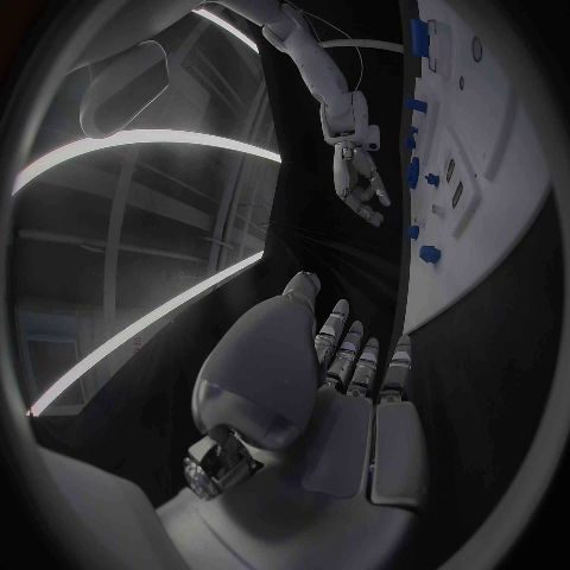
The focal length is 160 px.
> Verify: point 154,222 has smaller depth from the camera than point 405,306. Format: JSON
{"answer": false}
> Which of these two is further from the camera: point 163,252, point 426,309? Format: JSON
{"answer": "point 163,252"}
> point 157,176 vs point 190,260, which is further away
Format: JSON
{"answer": "point 190,260"}
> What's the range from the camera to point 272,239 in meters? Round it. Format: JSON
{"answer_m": 1.6}
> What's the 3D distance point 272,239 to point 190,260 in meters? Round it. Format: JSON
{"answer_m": 1.5}
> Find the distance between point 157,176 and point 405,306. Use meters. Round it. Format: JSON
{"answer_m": 2.5}
